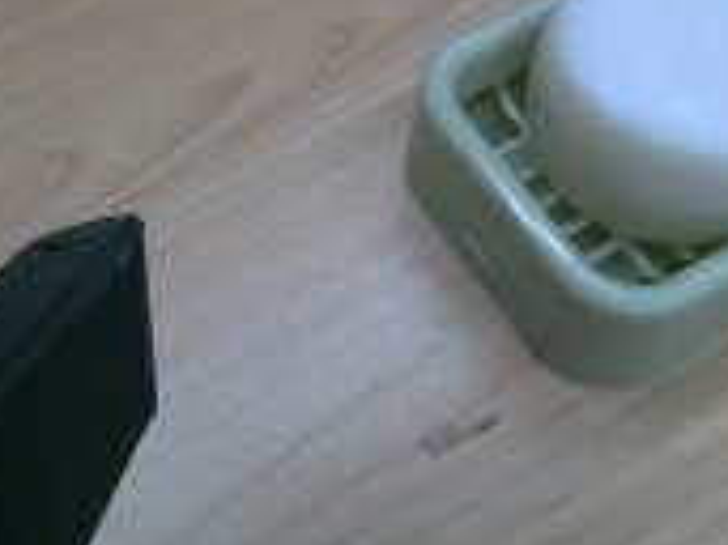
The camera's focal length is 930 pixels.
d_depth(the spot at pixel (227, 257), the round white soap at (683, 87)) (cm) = 3.9
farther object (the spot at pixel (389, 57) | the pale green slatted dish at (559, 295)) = spot at pixel (389, 57)
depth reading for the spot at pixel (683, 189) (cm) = 18.3
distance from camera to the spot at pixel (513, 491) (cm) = 19.7
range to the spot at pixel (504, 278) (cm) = 20.8
